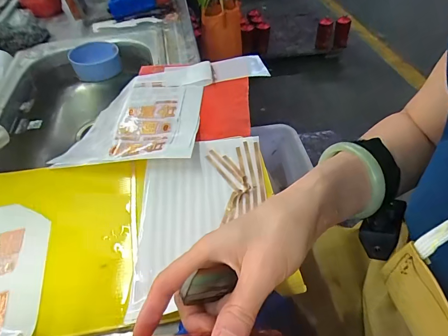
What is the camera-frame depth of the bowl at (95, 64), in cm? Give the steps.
Edge pixels: (68, 59), (120, 59)
Physical size parallel to the image plane: about 12.6 cm
Size in pixels = 120 - 68 = 52 px
Focal length: about 310 px
Depth = focal length * physical size / size in pixels = 310 * 12.6 / 52 = 75.1 cm
